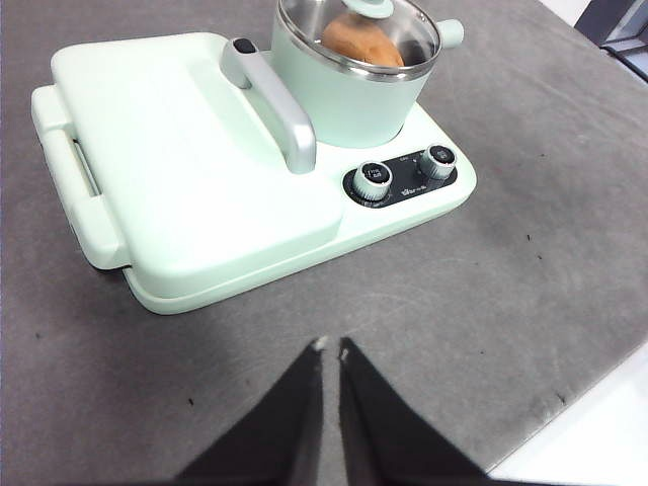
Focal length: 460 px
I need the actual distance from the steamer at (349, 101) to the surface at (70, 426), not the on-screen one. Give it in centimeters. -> Roughly 33.0 centimeters in a straight line.
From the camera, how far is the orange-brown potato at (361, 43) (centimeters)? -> The orange-brown potato at (361, 43) sits about 41.8 centimeters away.
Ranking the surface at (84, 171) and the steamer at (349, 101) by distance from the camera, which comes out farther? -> The steamer at (349, 101) is deeper.
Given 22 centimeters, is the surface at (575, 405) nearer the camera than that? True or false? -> false
